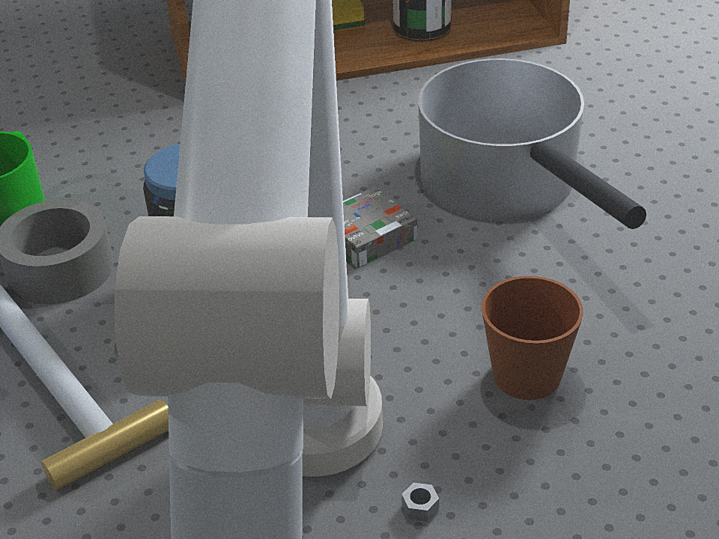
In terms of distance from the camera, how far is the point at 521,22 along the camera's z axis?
1.513m

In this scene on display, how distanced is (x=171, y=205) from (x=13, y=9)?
0.715 metres

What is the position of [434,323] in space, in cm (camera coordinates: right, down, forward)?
(6.9, 5.0, 109.5)

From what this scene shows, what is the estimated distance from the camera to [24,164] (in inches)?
45.65

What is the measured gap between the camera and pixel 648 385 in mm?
1024

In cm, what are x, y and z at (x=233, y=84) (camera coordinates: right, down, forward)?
(-6.1, -9.0, 57.2)

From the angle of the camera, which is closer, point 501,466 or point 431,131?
point 501,466

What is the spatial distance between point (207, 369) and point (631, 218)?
586mm

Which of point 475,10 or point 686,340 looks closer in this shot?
point 686,340

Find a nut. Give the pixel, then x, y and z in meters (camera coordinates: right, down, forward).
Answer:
(420,494), at (0.048, 0.179, 0.933)

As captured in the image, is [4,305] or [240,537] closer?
[240,537]

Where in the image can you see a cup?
[530, 320]

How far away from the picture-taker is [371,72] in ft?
4.732

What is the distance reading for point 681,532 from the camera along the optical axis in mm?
902

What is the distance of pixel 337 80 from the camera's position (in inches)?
56.60

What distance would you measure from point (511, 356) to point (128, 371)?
19.85 inches

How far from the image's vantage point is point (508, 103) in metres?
1.306

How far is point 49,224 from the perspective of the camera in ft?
3.891

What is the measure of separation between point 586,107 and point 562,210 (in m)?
0.205
